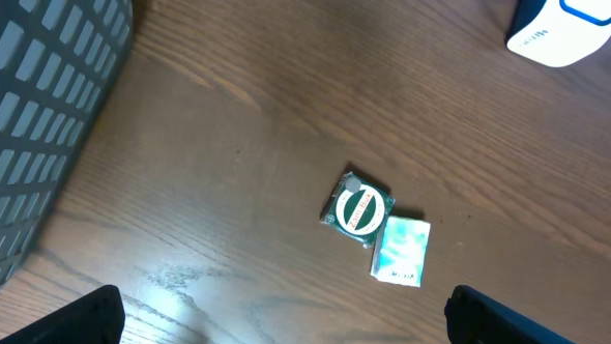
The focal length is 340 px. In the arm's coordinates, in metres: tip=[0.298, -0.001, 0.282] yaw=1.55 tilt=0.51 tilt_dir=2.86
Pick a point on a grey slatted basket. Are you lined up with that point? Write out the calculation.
Grey slatted basket: at (38, 51)
Spot straight below the gripper: (244, 225)
Error right in the picture ≈ -0.137 m
Error up in the picture ≈ 0.121 m
Picture right, in the arm's axes = (cos(yaw), sin(yaw)) = (cos(1.55), sin(1.55)) = (0.021, 1.000)
Picture up, in the arm's axes = (-sin(yaw), cos(yaw)) = (-1.000, 0.021)
Move = error right * picture right + error up * picture up = -0.137 * (0.021, 1.000) + 0.121 * (-1.000, 0.021) = (-0.124, -0.134) m
Goal = tip + move = (0.298, -0.001) + (-0.124, -0.134) = (0.174, -0.135) m
Length of the move = sqrt((-0.124)^2 + (-0.134)^2) = 0.183 m
Lined up (within 0.02 m)? 0.183 >= 0.02, so no
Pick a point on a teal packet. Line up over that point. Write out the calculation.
Teal packet: at (398, 262)
Spot straight below the gripper: (244, 225)
Error right in the picture ≈ 0.171 m
Error up in the picture ≈ -0.038 m
Picture right, in the arm's axes = (cos(yaw), sin(yaw)) = (cos(1.55), sin(1.55)) = (0.021, 1.000)
Picture up, in the arm's axes = (-sin(yaw), cos(yaw)) = (-1.000, 0.021)
Move = error right * picture right + error up * picture up = 0.171 * (0.021, 1.000) + (-0.038) * (-1.000, 0.021) = (0.042, 0.170) m
Goal = tip + move = (0.298, -0.001) + (0.042, 0.170) = (0.340, 0.169) m
Length of the move = sqrt(0.042^2 + 0.170^2) = 0.175 m
Already lined up (within 0.02 m)? 0.175 >= 0.02, so no
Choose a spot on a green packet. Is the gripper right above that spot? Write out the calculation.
Green packet: at (356, 210)
Spot straight below the gripper: (244, 225)
Error right in the picture ≈ 0.124 m
Error up in the picture ≈ 0.019 m
Picture right, in the arm's axes = (cos(yaw), sin(yaw)) = (cos(1.55), sin(1.55)) = (0.021, 1.000)
Picture up, in the arm's axes = (-sin(yaw), cos(yaw)) = (-1.000, 0.021)
Move = error right * picture right + error up * picture up = 0.124 * (0.021, 1.000) + 0.019 * (-1.000, 0.021) = (-0.016, 0.124) m
Goal = tip + move = (0.298, -0.001) + (-0.016, 0.124) = (0.282, 0.123) m
Length of the move = sqrt((-0.016)^2 + 0.124^2) = 0.125 m
Lined up (within 0.02 m)? 0.125 >= 0.02, so no
